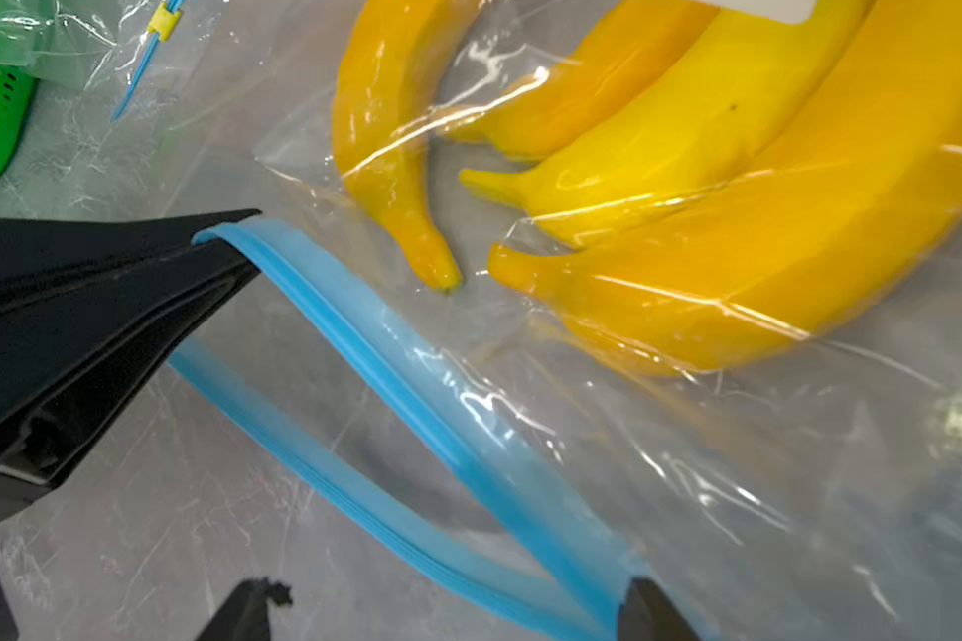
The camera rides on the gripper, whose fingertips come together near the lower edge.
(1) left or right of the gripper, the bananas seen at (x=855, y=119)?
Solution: Right
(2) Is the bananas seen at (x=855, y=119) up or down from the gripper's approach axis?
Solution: Up
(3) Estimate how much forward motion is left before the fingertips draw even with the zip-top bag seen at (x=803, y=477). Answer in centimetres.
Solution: 5.1 centimetres
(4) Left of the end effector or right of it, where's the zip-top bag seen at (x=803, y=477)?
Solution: Right
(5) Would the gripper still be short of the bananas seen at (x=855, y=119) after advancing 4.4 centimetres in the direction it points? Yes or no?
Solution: Yes
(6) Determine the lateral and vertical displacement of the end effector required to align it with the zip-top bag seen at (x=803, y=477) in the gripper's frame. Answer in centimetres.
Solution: Right: 8.1 centimetres, then down: 2.6 centimetres
